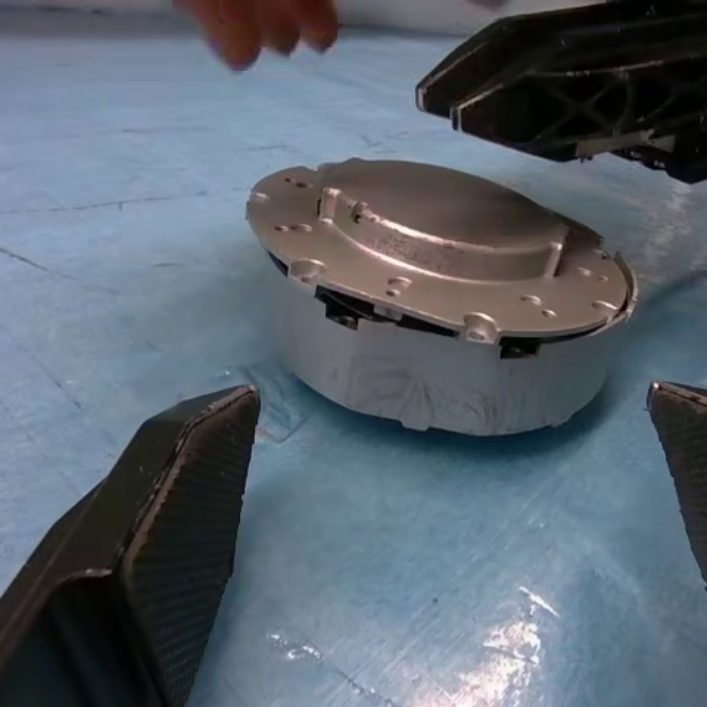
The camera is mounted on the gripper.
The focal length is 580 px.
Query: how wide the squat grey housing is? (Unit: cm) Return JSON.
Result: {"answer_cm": 7.8}
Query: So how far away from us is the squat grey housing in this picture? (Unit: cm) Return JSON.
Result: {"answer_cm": 11.2}
